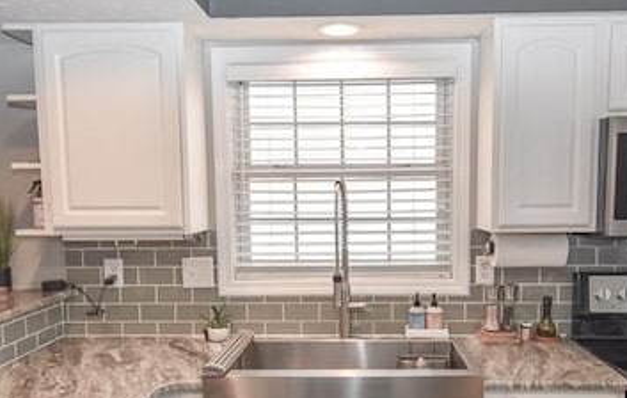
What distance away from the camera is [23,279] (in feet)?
7.74

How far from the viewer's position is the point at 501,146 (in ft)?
6.35

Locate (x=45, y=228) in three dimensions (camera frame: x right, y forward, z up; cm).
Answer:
(-101, 210, -12)

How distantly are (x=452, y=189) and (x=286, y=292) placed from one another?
0.82 metres

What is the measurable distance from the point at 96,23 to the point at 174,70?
31cm

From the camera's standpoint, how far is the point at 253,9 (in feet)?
6.41

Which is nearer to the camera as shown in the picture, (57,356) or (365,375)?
(365,375)

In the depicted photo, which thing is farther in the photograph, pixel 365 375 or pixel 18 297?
pixel 18 297

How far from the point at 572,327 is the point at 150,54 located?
1.95m

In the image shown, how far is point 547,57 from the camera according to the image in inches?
75.0

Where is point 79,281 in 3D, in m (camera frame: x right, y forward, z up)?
(-0.99, 2.34, -0.36)

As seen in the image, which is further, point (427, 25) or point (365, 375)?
point (427, 25)

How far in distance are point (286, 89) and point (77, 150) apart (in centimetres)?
85

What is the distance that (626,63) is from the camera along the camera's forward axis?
1.88m

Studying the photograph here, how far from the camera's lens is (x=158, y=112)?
2.00 meters

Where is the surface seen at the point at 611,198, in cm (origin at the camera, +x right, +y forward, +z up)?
(104, 184, 0)

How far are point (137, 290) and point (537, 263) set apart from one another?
5.42 feet

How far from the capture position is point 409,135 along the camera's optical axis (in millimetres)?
2302

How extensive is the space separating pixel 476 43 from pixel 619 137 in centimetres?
69

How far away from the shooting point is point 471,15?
1.92 m

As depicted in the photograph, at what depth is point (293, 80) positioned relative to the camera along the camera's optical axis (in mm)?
2295
